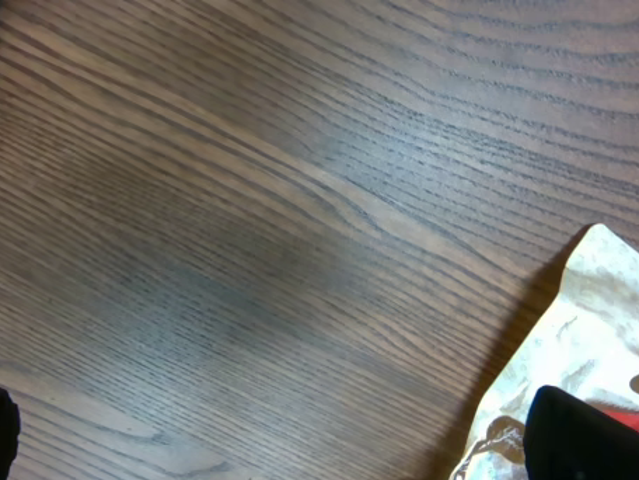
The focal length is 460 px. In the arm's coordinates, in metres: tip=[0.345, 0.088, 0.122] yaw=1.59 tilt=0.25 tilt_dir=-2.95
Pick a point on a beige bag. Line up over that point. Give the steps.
Beige bag: at (611, 348)
Spot straight below the gripper: (267, 270)
Error right in the image ≈ 0.146 m
Error up in the image ≈ -0.025 m
Image right, in the arm's axes = (cos(yaw), sin(yaw)) = (cos(1.59), sin(1.59)) = (-0.019, 1.000)
Image up, in the arm's axes = (-sin(yaw), cos(yaw)) = (-1.000, -0.019)
Move = error right * image right + error up * image up = 0.146 * (-0.019, 1.000) + (-0.025) * (-1.000, -0.019) = (0.022, 0.146) m
Goal = tip + move = (0.345, 0.088) + (0.022, 0.146) = (0.367, 0.234) m
Distance to move = sqrt(0.022^2 + 0.146^2) = 0.148 m
Lined up before moving (within 0.02 m)? 0.148 >= 0.02, so no
